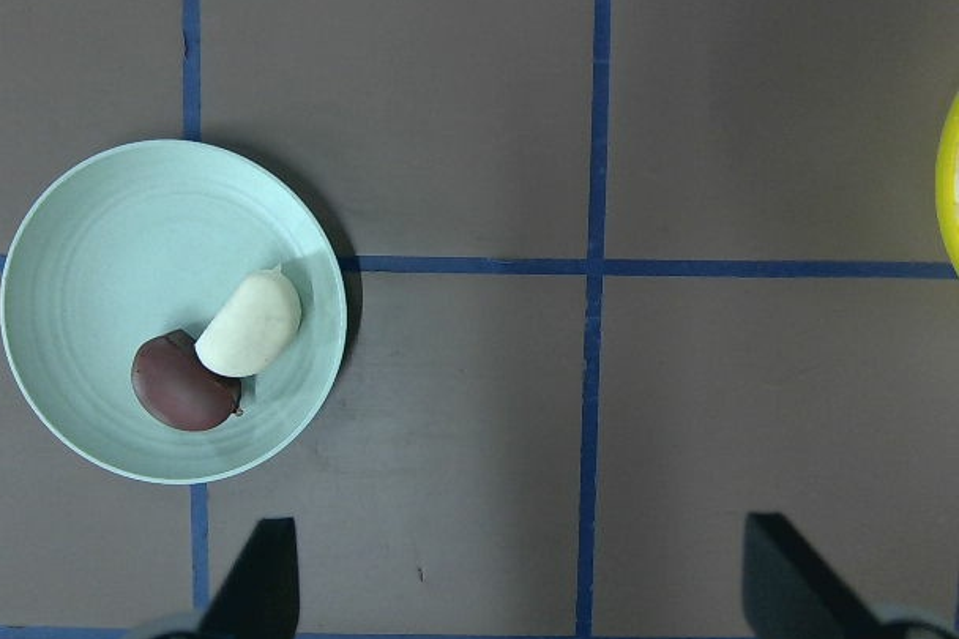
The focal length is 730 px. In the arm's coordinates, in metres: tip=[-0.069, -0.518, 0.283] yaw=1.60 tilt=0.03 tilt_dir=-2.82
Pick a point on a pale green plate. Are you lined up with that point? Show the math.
Pale green plate: pixel (133, 248)
Spot straight below the gripper: (483, 329)
Error right in the image: about -0.212 m
Error up in the image: about 0.051 m
Image right, in the arm's axes = (cos(yaw), sin(yaw)) = (cos(1.60), sin(1.60)) = (-0.029, 1.000)
Image up, in the arm's axes = (-sin(yaw), cos(yaw)) = (-1.000, -0.029)
Move = error right * image right + error up * image up = -0.212 * (-0.029, 1.000) + 0.051 * (-1.000, -0.029) = (-0.045, -0.213) m
Goal = tip + move = (-0.069, -0.518) + (-0.045, -0.213) = (-0.114, -0.731) m
Distance to move = sqrt((-0.045)^2 + (-0.213)^2) = 0.218 m
Lined up (within 0.02 m)? 0.218 >= 0.02, so no
